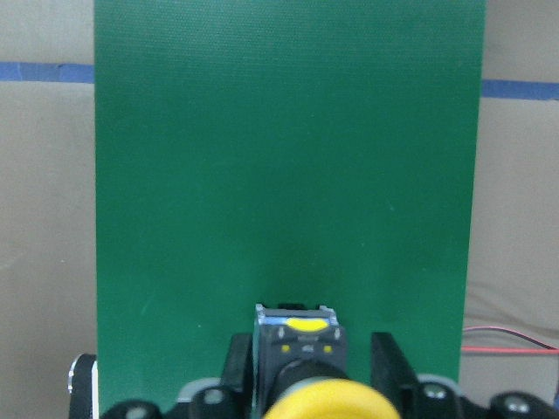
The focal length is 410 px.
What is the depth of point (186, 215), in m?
0.160
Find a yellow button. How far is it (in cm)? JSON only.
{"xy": [303, 325], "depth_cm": 14.1}
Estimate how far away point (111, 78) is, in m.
0.154
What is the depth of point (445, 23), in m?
0.154
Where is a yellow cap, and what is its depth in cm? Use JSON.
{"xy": [328, 399], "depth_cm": 10.7}
